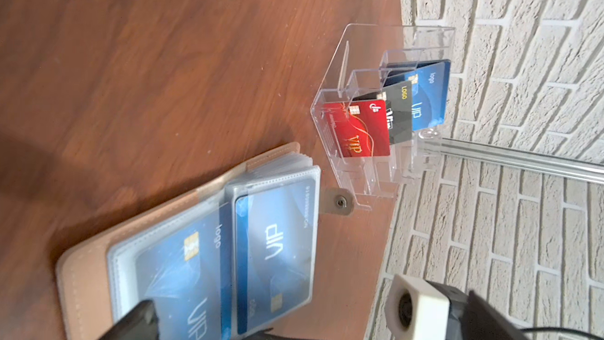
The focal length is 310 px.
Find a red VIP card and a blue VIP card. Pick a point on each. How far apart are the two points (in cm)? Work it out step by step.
Red VIP card: at (357, 122), depth: about 28.8 cm
Blue VIP card: at (428, 78), depth: about 28.1 cm
Offset across the image: about 7.3 cm
Depth offset = 28.8 - 28.1 = 0.7 cm
Total distance = sqrt(offset across the image^2 + depth offset^2) = sqrt(7.3^2 + 0.7^2) = 7.3 cm
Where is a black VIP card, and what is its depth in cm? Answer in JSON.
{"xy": [394, 93], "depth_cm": 27.7}
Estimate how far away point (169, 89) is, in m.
0.133
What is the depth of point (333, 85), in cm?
29.0
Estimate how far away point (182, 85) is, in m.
0.138
